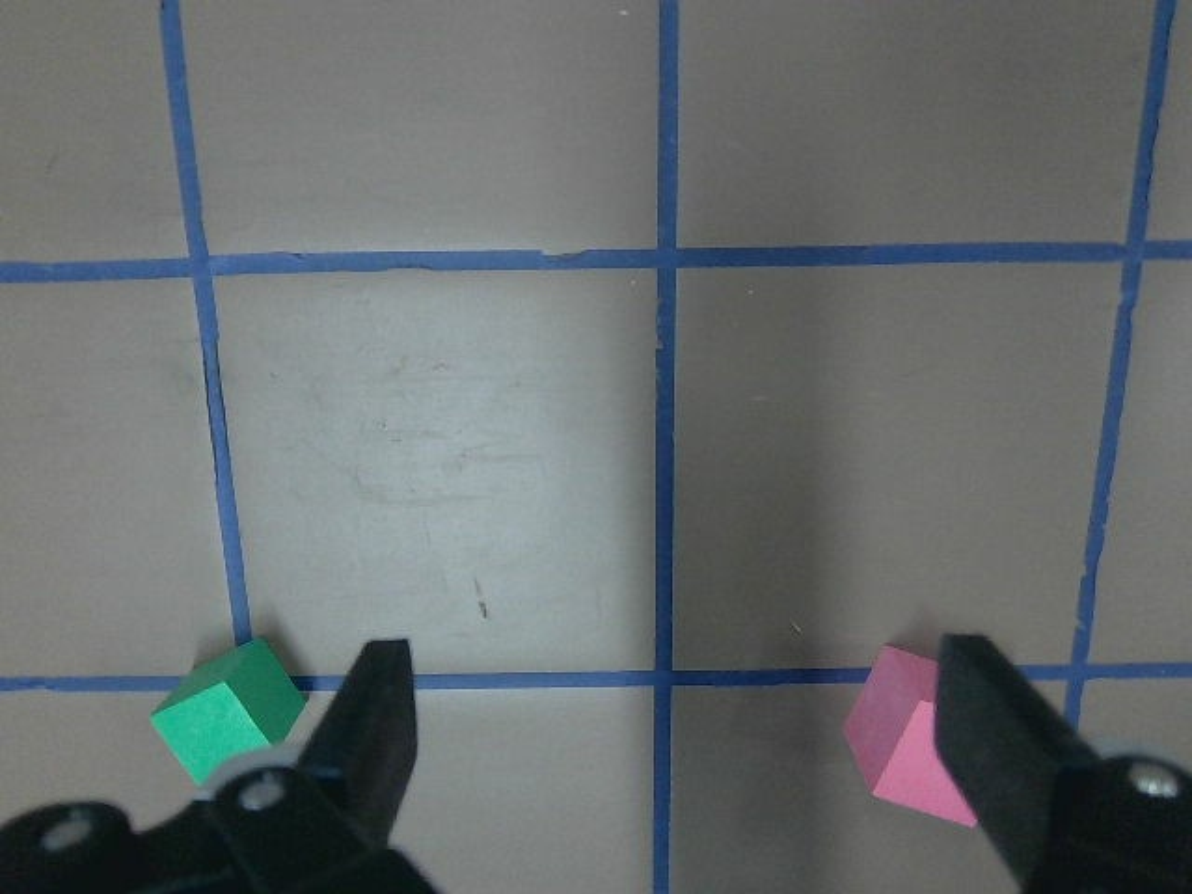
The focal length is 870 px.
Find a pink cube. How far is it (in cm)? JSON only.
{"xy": [891, 721], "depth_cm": 45.9}
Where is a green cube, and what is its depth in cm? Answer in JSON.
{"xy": [237, 703], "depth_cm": 45.2}
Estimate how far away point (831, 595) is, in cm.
48.7
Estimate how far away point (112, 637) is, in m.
0.492
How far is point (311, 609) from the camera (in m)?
0.489
